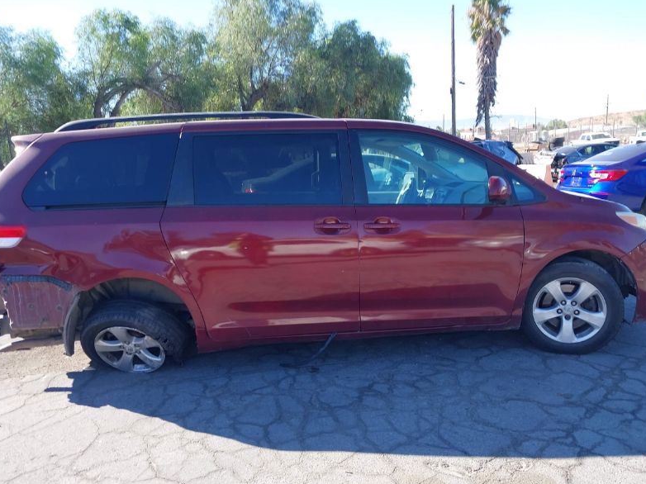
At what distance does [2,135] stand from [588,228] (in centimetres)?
2386

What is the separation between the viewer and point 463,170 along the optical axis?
4.20m

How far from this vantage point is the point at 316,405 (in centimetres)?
363

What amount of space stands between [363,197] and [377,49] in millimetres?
27732

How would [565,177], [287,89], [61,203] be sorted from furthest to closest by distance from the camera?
[287,89] > [565,177] > [61,203]

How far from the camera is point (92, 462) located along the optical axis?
10.2ft

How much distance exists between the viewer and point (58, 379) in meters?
4.24

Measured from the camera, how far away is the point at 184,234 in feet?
12.5

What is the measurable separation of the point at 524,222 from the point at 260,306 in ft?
6.37

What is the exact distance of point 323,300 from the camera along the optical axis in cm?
396

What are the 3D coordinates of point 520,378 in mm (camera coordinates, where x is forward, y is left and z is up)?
(3883, -1336, -928)

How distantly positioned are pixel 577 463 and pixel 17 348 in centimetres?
373

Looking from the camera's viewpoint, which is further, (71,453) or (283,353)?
(283,353)

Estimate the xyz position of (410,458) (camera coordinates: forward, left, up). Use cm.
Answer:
(302, -46, -115)

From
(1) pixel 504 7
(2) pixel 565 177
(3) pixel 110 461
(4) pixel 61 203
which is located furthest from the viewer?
(1) pixel 504 7

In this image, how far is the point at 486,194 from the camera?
4.12 meters

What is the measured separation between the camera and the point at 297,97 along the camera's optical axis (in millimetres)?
27289

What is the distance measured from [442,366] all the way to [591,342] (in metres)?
1.12

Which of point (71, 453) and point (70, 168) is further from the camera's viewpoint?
point (70, 168)

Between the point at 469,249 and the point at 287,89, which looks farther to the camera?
the point at 287,89

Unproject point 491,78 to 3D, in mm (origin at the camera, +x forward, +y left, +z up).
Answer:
(36171, -10597, 10286)

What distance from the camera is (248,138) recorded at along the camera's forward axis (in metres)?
4.05

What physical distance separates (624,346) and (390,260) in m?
2.03
